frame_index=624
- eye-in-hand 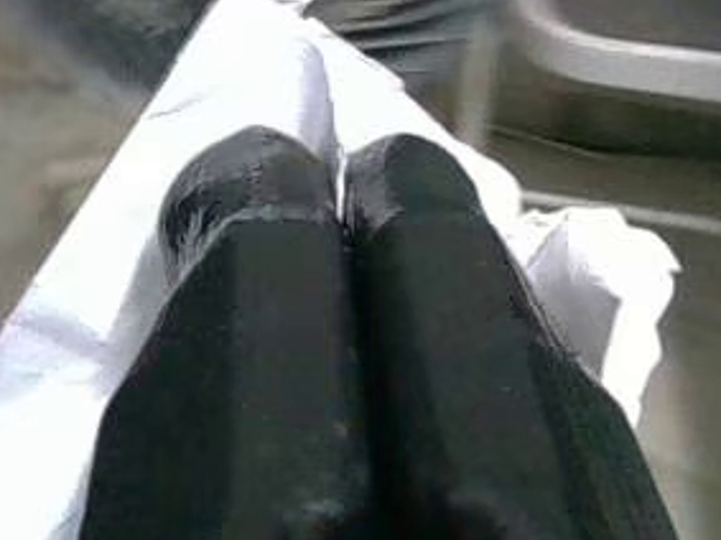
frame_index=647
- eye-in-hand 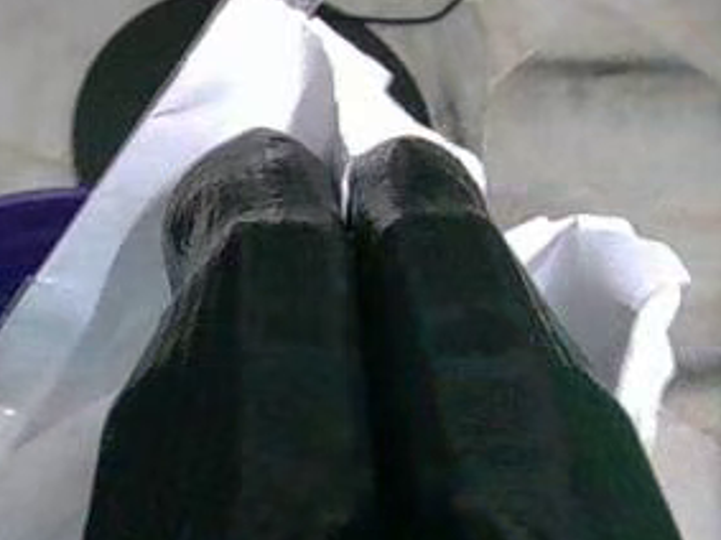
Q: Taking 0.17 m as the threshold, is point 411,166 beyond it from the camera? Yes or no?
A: No
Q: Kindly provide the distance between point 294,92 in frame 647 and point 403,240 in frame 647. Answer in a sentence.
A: A string stretched from point 294,92 in frame 647 to point 403,240 in frame 647 would measure 0.032 m.
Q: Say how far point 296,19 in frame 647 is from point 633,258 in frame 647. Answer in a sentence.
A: Point 296,19 in frame 647 and point 633,258 in frame 647 sit about 0.044 m from each other.
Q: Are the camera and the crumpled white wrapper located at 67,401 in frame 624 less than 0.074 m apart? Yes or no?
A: No
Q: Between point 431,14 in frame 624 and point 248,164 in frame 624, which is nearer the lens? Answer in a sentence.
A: Of point 248,164 in frame 624 and point 431,14 in frame 624, the camera is closer to point 248,164 in frame 624.
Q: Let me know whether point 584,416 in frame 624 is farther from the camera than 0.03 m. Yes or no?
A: Yes
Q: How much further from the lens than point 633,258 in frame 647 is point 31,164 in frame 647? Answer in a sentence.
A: The difference in camera distance, point 31,164 in frame 647 minus point 633,258 in frame 647, is 0.673 m.
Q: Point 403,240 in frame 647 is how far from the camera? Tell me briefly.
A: The depth at point 403,240 in frame 647 is 0.079 m.
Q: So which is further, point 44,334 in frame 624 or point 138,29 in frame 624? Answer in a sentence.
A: Ranking point 44,334 in frame 624 and point 138,29 in frame 624 by depth, the farther comes out as point 138,29 in frame 624.
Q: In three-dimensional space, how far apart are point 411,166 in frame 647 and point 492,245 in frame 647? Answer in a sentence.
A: The Euclidean distance from point 411,166 in frame 647 to point 492,245 in frame 647 measures 0.019 m.
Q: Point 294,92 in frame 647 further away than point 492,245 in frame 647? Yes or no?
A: Yes
